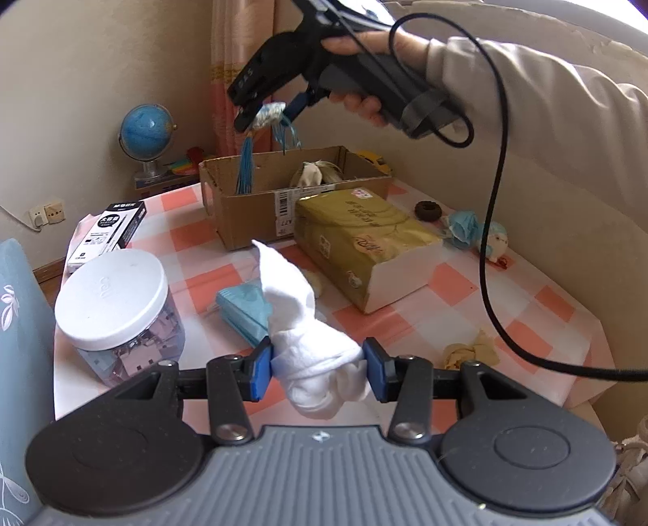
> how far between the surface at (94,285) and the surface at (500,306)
approx 38.7 cm
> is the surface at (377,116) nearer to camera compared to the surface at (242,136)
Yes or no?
yes
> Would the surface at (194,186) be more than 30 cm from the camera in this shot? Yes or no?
yes
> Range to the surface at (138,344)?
Estimated at 17.8 cm.
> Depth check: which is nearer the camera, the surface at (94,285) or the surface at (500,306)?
Should be the surface at (94,285).
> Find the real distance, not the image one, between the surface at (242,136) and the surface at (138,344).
Roughly 81.4 cm in a straight line.
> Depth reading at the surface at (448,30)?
Close to 33.1 cm.
